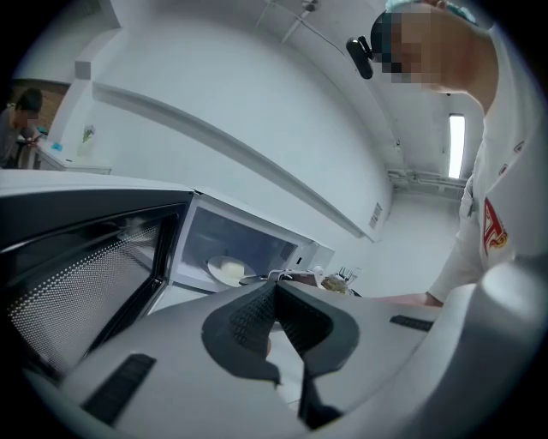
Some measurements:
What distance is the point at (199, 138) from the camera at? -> 978 millimetres
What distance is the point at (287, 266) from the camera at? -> 363 millimetres
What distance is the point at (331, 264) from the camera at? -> 2279 millimetres
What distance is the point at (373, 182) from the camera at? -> 2075 millimetres
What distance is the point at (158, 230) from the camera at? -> 170 millimetres
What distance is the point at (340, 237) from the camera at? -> 2169 millimetres
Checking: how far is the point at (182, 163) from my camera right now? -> 984 millimetres
